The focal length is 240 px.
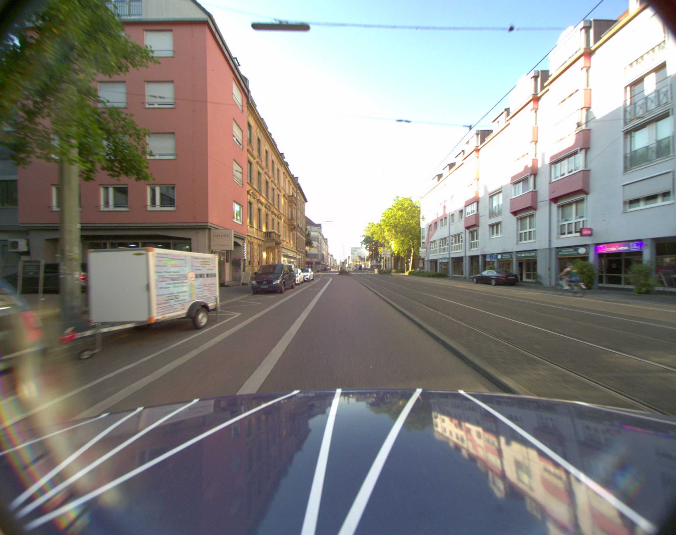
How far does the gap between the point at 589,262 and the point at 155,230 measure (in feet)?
90.9

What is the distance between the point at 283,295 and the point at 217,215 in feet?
21.7

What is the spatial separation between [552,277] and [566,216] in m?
4.68

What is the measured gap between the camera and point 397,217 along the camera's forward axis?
52.6 metres

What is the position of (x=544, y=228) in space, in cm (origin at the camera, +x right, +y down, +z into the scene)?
(1685, -338, 1949)

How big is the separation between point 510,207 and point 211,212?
86.2ft

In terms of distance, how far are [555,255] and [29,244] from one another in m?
35.9

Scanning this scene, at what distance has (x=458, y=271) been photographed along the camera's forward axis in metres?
41.7

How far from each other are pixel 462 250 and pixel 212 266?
3338 cm

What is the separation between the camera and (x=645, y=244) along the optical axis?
13.0m

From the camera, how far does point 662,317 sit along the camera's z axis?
33.4 feet

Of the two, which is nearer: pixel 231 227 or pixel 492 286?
pixel 231 227

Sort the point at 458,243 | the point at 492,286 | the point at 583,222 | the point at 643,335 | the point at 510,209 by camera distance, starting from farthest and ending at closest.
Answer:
1. the point at 458,243
2. the point at 510,209
3. the point at 492,286
4. the point at 583,222
5. the point at 643,335

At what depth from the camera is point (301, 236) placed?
48.8 metres

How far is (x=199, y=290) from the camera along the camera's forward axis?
652 centimetres

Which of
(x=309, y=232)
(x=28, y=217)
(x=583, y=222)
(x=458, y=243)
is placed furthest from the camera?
(x=309, y=232)

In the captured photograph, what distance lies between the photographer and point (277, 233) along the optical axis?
26.0m

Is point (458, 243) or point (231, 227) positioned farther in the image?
point (458, 243)

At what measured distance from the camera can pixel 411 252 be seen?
193ft

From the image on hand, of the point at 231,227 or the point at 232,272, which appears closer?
the point at 231,227

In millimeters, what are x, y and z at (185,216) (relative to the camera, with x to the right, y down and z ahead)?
(-8954, -3088, 13796)

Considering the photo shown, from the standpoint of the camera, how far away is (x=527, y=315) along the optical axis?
29.6 feet

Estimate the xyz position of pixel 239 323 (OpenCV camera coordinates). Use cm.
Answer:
(-318, 167, 753)
